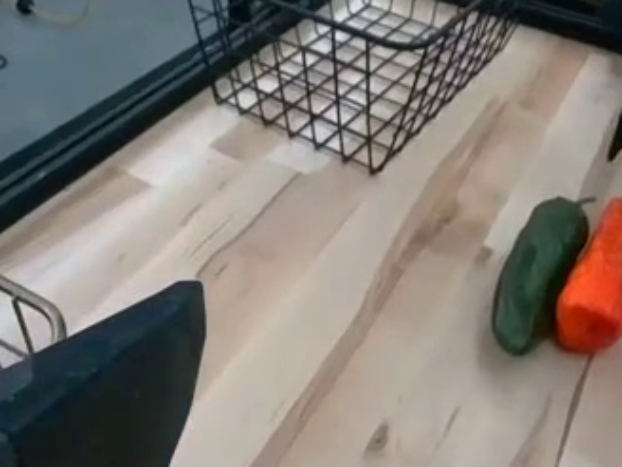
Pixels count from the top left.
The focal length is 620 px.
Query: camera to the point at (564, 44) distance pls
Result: 0.594 m
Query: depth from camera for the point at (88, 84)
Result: 2.066 m
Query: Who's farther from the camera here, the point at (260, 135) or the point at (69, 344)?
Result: the point at (260, 135)
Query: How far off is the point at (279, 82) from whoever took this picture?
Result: 0.537 m
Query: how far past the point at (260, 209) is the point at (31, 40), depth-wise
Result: 1.835 m
